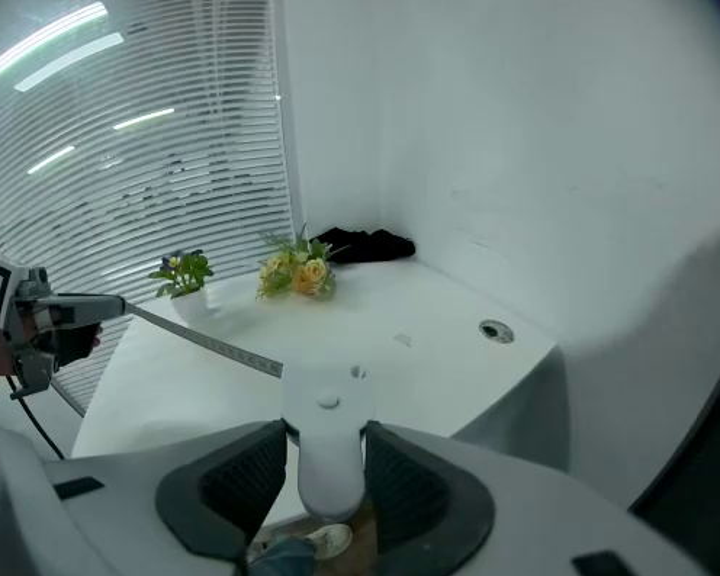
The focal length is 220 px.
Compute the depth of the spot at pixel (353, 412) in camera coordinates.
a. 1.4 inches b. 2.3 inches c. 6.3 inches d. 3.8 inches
d
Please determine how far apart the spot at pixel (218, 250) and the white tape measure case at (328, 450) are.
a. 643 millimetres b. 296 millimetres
a
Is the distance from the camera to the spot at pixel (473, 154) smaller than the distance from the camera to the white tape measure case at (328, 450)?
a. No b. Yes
a
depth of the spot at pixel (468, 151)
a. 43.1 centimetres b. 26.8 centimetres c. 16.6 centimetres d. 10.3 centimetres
a
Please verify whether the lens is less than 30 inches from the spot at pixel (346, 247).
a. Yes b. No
a
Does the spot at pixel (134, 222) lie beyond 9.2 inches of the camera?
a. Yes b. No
a
